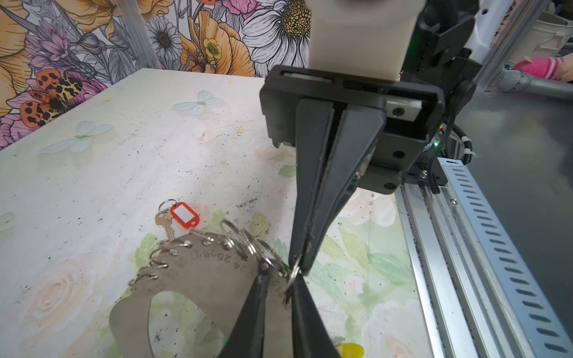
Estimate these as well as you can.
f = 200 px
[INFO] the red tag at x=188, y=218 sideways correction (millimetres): left: 122
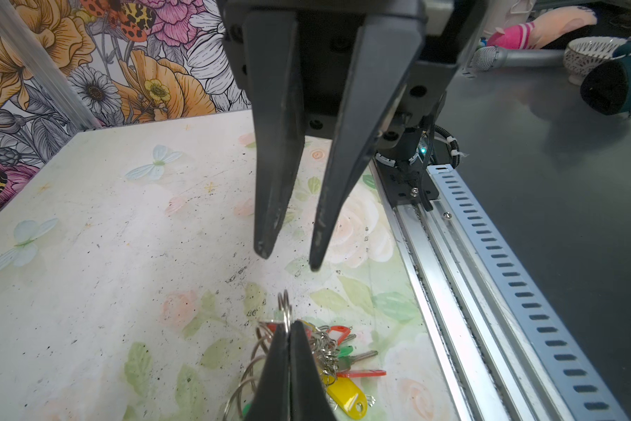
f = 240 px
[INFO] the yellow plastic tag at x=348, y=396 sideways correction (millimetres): right: 55
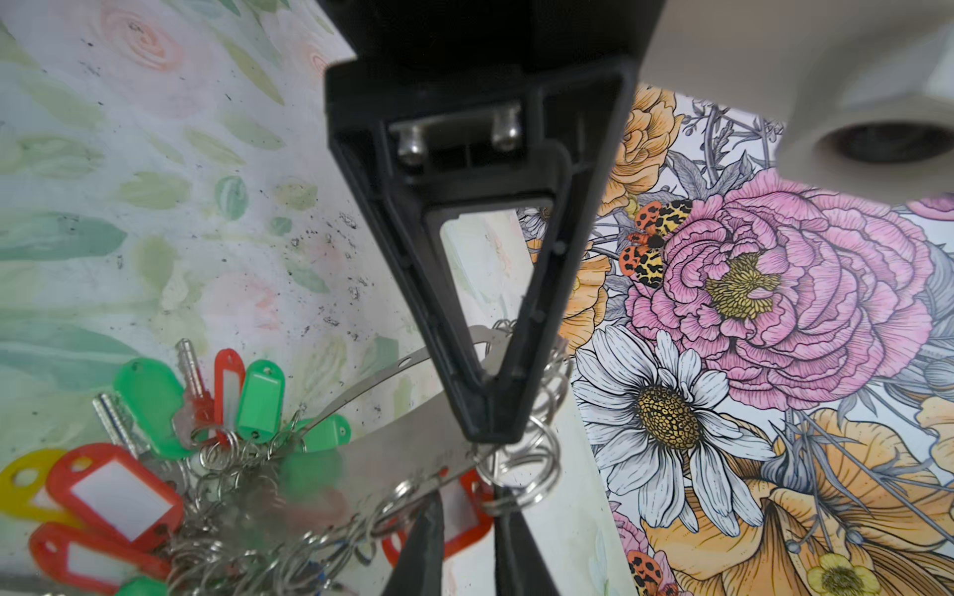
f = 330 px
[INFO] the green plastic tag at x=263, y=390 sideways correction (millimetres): left: 110
